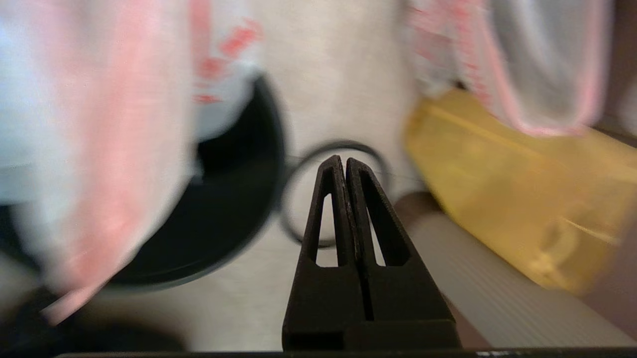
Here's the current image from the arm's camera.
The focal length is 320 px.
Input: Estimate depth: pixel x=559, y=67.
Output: around 36.9 centimetres
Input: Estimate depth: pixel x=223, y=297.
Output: around 69.4 centimetres
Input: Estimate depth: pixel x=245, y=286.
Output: around 70.4 centimetres
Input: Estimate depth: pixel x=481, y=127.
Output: around 52.4 centimetres
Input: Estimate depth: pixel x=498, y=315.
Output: around 50.5 centimetres
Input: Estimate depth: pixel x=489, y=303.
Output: around 52.0 centimetres
